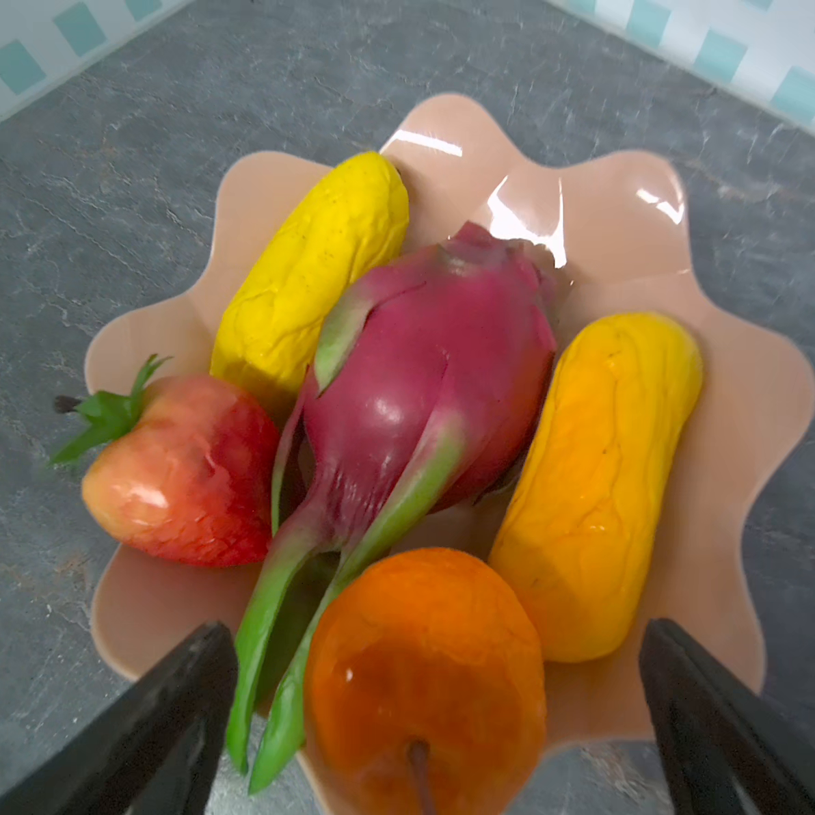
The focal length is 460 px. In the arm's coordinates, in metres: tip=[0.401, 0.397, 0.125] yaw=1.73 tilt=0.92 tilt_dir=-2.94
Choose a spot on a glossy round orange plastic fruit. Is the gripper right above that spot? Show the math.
Glossy round orange plastic fruit: at (423, 662)
Where the gripper would land: (433, 651)
Gap right in the image ≈ -0.002 m
Gap up in the image ≈ -0.003 m
Image right, in the arm's axes = (cos(yaw), sin(yaw)) = (cos(1.73), sin(1.73)) = (-0.159, 0.987)
Image up, in the arm's axes = (-sin(yaw), cos(yaw)) = (-0.987, -0.159)
Move = gap right × image right + gap up × image up = -0.002 × (-0.159, 0.987) + (-0.003) × (-0.987, -0.159) = (0.003, -0.001) m
Goal = tip + move = (0.401, 0.397) + (0.003, -0.001) = (0.404, 0.396) m
Distance to move = √(0.003² + (-0.001)²) = 0.003 m
Lined up (within 0.02 m)? 0.003 < 0.02, so yes
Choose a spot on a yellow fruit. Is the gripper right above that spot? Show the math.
Yellow fruit: at (573, 545)
Where the gripper would land: (433, 651)
Gap right in the image ≈ 0.039 m
Gap up in the image ≈ 0.024 m
Image right, in the arm's axes = (cos(yaw), sin(yaw)) = (cos(1.73), sin(1.73)) = (-0.159, 0.987)
Image up, in the arm's axes = (-sin(yaw), cos(yaw)) = (-0.987, -0.159)
Move = gap right × image right + gap up × image up = 0.039 × (-0.159, 0.987) + 0.024 × (-0.987, -0.159) = (-0.030, 0.035) m
Goal = tip + move = (0.401, 0.397) + (-0.030, 0.035) = (0.371, 0.432) m
Distance to move = √((-0.030)² + 0.035²) = 0.046 m
Lined up (within 0.02 m)? 0.046 ≥ 0.02, so no
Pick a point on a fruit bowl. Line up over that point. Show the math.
Fruit bowl: at (601, 212)
Where the gripper would land: (433, 651)
Gap right in the image ≈ 0.073 m
Gap up in the image ≈ 0.160 m
Image right, in the arm's axes = (cos(yaw), sin(yaw)) = (cos(1.73), sin(1.73)) = (-0.159, 0.987)
Image up, in the arm's axes = (-sin(yaw), cos(yaw)) = (-0.987, -0.159)
Move = gap right × image right + gap up × image up = 0.073 × (-0.159, 0.987) + 0.160 × (-0.987, -0.159) = (-0.170, 0.047) m
Goal = tip + move = (0.401, 0.397) + (-0.170, 0.047) = (0.231, 0.444) m
Distance to move = √((-0.170)² + 0.047²) = 0.176 m
Lined up before the move (within 0.02 m)? 0.176 ≥ 0.02, so no
